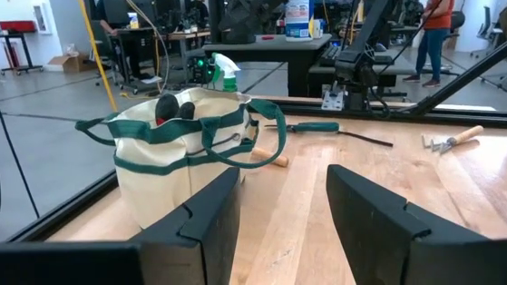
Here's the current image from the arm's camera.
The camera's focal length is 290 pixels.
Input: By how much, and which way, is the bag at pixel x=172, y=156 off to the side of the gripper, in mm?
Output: 100 millimeters to the left
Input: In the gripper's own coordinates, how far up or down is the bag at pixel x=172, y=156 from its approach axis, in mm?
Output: 87 millimeters down
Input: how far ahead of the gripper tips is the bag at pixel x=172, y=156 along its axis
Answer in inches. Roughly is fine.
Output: 8 inches
